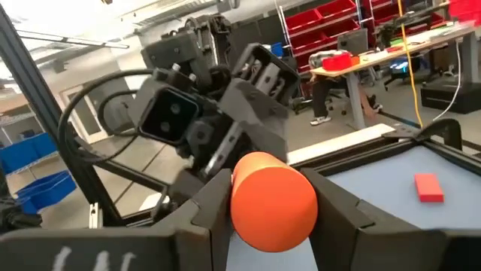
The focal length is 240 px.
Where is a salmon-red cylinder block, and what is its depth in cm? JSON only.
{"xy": [273, 199], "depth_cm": 7.6}
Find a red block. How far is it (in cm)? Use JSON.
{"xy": [430, 193], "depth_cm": 36.7}
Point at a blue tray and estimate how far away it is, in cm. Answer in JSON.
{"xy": [42, 194], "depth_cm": 277.6}
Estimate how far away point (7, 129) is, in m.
3.278
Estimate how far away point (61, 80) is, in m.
4.596
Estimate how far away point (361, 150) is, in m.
0.566
